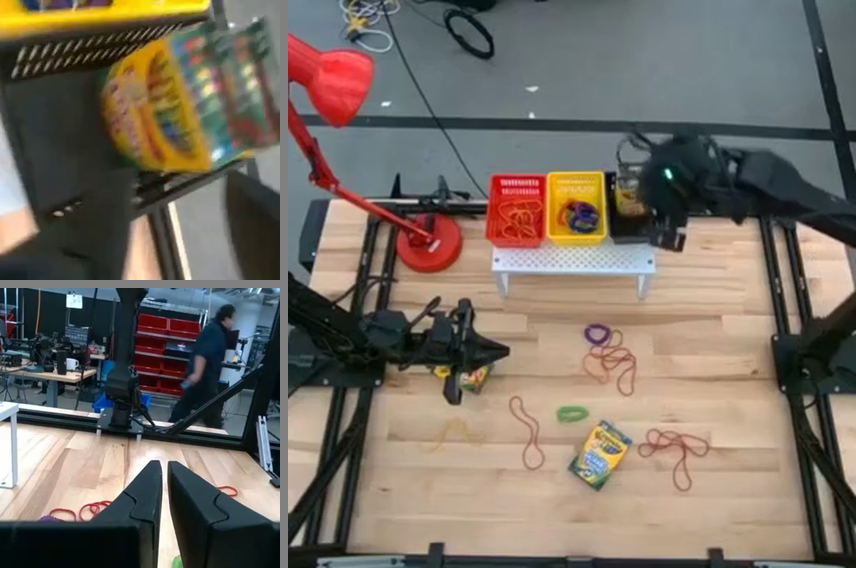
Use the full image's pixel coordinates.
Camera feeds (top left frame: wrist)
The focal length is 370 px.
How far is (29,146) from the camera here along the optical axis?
0.237 meters

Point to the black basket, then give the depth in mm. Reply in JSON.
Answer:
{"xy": [47, 129], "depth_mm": 243}

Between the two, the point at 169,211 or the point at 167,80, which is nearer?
the point at 167,80

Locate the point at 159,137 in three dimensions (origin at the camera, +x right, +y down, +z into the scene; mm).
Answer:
(12, -2, 214)

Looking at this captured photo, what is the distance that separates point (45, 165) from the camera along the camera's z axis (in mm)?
240

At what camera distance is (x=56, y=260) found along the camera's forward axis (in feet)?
0.190

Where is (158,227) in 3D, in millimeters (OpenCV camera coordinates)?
(22, 101, 436)

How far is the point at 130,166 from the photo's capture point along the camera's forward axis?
265 mm

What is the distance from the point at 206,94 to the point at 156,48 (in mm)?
36

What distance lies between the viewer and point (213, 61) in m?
0.193

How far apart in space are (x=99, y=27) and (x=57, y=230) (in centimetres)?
16.4

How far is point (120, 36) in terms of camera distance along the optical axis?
0.230 m

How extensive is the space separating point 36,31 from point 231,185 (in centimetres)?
14.5

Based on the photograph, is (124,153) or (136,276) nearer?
(124,153)

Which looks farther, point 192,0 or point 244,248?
point 192,0

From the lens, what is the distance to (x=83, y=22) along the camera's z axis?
20.4 centimetres

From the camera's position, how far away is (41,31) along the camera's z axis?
7.81 inches

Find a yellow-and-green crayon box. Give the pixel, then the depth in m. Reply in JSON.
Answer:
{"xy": [195, 106], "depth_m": 0.188}

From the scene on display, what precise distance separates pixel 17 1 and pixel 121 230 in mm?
206
